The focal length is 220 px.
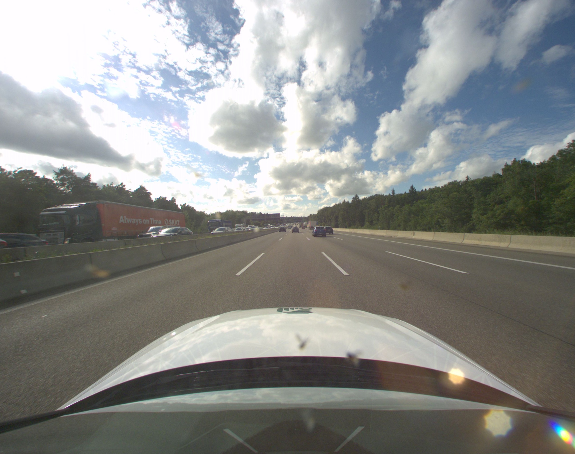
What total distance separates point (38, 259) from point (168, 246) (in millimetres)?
4940

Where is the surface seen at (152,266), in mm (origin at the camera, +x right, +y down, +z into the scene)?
(-5616, 1614, 8710)

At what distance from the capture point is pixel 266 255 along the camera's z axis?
11496mm

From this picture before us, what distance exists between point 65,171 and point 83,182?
773cm

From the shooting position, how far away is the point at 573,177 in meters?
33.6

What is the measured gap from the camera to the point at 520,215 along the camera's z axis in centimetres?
3542

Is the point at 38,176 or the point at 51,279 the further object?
the point at 38,176

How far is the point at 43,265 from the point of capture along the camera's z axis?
5456 mm

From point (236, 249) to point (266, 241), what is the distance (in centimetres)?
828

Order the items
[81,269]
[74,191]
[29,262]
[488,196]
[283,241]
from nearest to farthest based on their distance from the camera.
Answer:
[29,262] → [81,269] → [283,241] → [74,191] → [488,196]

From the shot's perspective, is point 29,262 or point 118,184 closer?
point 29,262

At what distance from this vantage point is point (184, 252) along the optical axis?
12.1 m

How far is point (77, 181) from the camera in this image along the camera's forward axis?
2102 inches

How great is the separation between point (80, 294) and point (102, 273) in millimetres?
2111

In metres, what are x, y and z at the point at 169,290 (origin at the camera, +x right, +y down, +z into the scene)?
(-3.02, 1.59, 5.33)

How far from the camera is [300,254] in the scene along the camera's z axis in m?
12.0

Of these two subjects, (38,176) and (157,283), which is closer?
(157,283)

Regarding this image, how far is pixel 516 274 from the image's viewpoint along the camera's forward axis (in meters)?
6.32

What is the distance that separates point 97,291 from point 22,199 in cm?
5396

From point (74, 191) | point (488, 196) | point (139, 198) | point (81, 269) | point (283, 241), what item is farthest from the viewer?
point (139, 198)

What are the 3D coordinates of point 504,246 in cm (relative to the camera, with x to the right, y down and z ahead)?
(1294, 125, 1307)

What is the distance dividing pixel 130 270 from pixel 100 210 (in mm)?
15335

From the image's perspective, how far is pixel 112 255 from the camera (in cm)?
750
